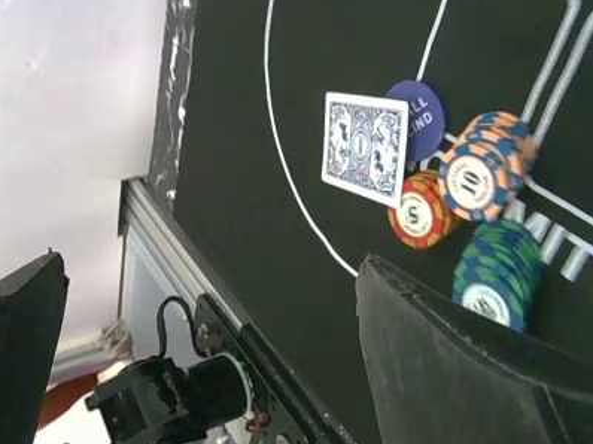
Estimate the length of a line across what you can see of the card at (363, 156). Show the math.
Physical size ≈ 6.3 cm
Endpoints: (361, 195), (367, 97)
Size in the image = √((367 − 361)² + (195 − 97)²) = 98 px
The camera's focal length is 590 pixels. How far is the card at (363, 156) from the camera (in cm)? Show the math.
Depth = focal length × physical size / size in the image = 590 × 6.3 / 98 = 37.9 cm
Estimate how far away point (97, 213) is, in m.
0.780
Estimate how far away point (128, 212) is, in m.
0.797
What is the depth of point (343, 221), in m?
0.417
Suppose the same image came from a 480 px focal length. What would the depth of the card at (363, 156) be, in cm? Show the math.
Depth = focal length × physical size / size in the image = 480 × 6.3 / 98 = 30.9 cm
